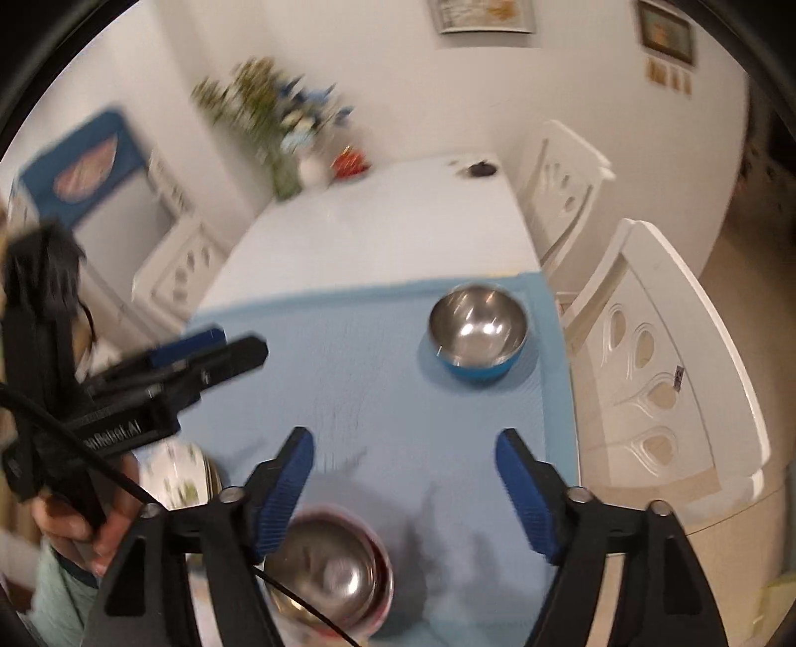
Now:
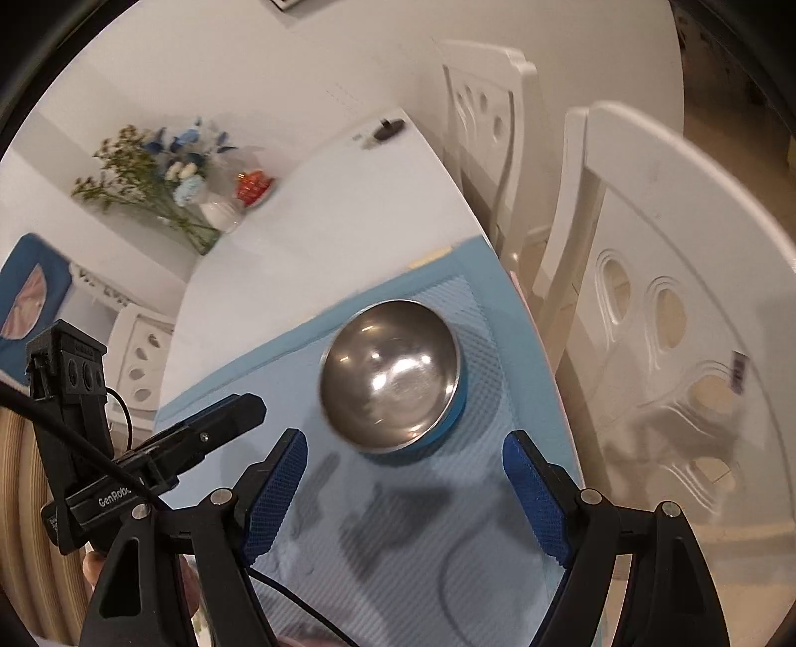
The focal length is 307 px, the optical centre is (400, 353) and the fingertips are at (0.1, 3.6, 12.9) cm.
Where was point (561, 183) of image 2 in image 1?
[603, 257]
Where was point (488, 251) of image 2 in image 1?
[543, 284]
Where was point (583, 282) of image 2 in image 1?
[596, 322]
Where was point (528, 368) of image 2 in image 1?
[555, 368]
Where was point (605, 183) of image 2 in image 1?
[629, 265]
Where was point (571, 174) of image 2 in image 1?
[610, 254]
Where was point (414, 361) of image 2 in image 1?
[493, 329]
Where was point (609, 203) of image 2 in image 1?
[627, 277]
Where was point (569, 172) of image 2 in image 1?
[610, 253]
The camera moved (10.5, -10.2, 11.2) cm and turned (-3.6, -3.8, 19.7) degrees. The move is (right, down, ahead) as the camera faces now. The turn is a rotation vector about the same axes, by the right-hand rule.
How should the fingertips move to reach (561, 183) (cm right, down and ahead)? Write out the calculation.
Same point in image 1: (603, 257)
Lens distortion: too large to triangulate
Depth by eye ≈ 21.0 cm
Right of the camera ≈ 13.9 cm
Down from the camera ≈ -14.8 cm
From the fingertips = (right, down, depth) - fingertips = (13.9, -14.8, 21.0) - (0.1, 3.6, 12.9) = (13.8, -18.4, 8.1) cm
Between the fingers? no
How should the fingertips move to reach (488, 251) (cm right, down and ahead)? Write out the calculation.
Same point in image 1: (543, 284)
Lens distortion: too large to triangulate
Depth by eye ≈ 28.5 cm
Right of the camera ≈ 8.7 cm
Down from the camera ≈ -10.2 cm
From the fingertips = (right, down, depth) - fingertips = (8.7, -10.2, 28.5) - (0.1, 3.6, 12.9) = (8.6, -13.8, 15.6) cm
Between the fingers? no
